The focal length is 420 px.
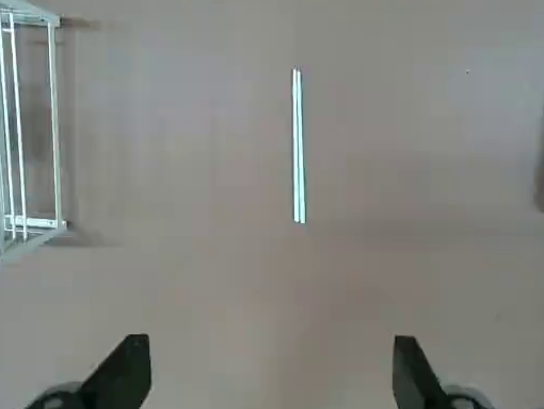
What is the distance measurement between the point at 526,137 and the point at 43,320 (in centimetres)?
82.5

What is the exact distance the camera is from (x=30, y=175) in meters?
0.652

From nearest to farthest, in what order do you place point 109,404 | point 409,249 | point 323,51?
point 109,404 < point 323,51 < point 409,249

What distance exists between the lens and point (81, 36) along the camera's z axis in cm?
61.0

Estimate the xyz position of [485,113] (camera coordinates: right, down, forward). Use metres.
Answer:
(0.322, -0.137, 0.603)

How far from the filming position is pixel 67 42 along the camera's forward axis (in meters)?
0.612

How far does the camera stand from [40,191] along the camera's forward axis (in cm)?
65.6

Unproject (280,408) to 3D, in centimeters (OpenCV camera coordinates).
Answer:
(1.4, 35.4, 71.4)

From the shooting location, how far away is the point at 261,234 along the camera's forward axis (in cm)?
65.4

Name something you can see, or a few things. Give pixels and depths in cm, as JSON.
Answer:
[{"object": "chopsticks", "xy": [298, 147], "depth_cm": 62.5}]

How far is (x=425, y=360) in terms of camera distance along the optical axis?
116 millimetres

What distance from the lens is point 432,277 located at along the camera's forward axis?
2.149 feet

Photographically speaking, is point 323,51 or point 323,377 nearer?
point 323,51

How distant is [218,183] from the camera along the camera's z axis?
64.2cm

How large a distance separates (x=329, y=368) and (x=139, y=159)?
1.511 ft

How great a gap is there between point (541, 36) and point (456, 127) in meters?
0.175

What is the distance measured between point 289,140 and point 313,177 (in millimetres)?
67

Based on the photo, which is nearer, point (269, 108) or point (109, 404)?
point (109, 404)
